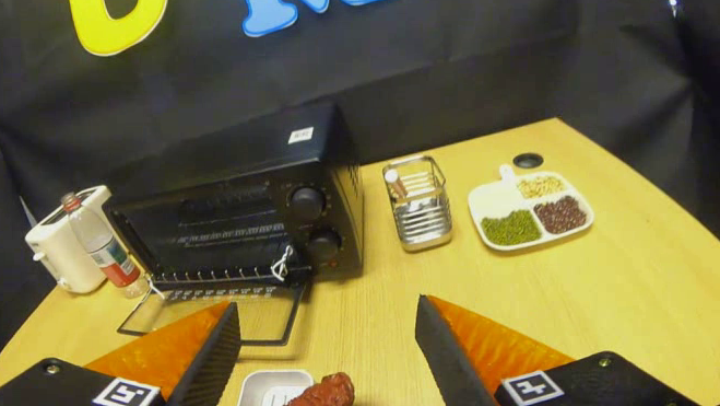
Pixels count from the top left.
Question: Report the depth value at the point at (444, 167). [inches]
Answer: 25.0 in.

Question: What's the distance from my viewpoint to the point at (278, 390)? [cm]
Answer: 28.5 cm.

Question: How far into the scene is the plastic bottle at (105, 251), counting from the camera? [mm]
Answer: 438 mm.

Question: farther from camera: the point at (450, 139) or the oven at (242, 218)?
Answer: The point at (450, 139).

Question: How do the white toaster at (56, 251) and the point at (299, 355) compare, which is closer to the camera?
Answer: The point at (299, 355).

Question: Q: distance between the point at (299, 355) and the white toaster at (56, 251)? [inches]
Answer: 19.3 in.

